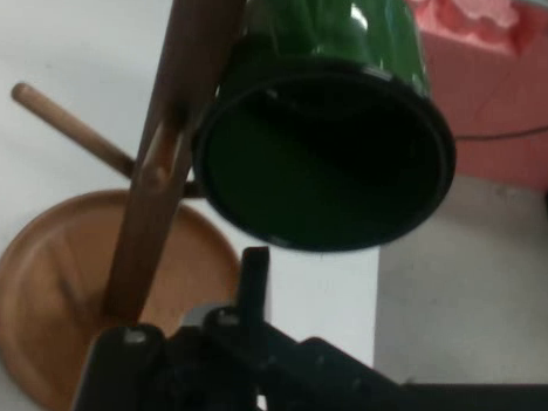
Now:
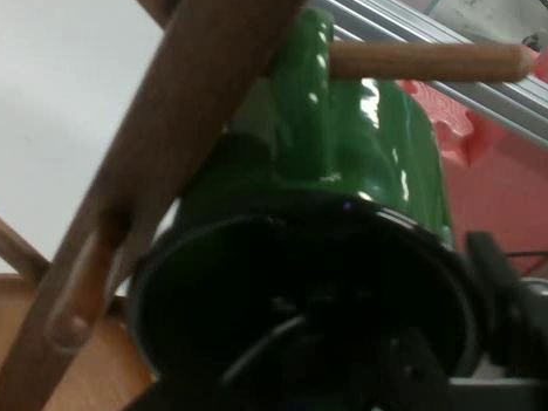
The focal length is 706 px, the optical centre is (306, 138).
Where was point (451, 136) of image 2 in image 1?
[496, 29]
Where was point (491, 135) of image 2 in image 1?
[537, 21]
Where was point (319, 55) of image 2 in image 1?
out of view
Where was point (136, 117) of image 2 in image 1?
[174, 28]
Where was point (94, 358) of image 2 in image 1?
[187, 248]
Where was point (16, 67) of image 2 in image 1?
[80, 22]
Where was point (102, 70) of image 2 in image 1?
[153, 14]
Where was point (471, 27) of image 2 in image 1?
out of view
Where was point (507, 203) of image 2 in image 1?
out of view
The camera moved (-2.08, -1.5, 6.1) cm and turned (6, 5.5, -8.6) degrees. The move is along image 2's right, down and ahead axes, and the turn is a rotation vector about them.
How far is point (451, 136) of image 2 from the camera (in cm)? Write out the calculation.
Match in image 1: (496, 29)
Lens distortion: small
Corrected for the turn = (496, 29) rotated by (-6, -5.5, 8.6) degrees = (432, 129)
Disparity in x = 432 − 451 = -19 px
Pixels from centre = 432 − 306 = 126 px
Depth = (focal length × move right − pixels from centre × move ahead) / disparity = (706 × (-2.08) − 126 × 6.1) / (-19) = (-1468.48 − 768.6) / (-19) = -2237.08 / (-19) = 117.7 cm
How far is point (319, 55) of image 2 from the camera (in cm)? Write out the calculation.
Match in image 1: out of view, so can't triangulate
Depth ≈ 15.5 cm
